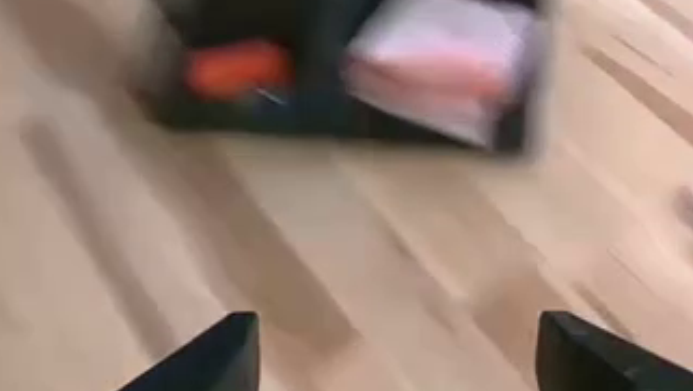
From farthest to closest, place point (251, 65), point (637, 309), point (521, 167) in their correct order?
point (251, 65), point (521, 167), point (637, 309)

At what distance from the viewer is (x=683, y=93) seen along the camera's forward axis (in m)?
0.34

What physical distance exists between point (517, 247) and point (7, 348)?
256 mm

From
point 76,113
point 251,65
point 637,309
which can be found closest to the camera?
point 637,309

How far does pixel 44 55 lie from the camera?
433mm

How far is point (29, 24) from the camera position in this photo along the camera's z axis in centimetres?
44.7

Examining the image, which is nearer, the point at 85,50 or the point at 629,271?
the point at 629,271

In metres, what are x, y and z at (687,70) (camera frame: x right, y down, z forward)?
(0.168, -0.062, 0.347)

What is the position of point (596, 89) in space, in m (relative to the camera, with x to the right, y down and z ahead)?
(0.125, -0.053, 0.351)

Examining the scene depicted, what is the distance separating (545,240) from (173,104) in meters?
0.21

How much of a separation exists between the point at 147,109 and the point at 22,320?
132mm

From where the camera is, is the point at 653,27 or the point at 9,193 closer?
the point at 653,27

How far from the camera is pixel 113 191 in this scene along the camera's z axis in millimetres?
378

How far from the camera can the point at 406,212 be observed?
13.45 inches

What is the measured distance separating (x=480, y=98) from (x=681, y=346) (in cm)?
14.2

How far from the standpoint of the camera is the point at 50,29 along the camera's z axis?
1.447 feet

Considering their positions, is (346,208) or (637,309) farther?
(346,208)

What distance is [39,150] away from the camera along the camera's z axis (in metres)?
0.40

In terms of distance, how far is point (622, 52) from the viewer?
0.36m

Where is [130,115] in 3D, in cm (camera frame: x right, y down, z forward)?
(-12.2, -4.5, 39.8)

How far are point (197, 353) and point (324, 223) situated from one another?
0.850 ft

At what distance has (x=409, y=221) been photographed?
340 millimetres

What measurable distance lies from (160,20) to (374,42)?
0.451ft
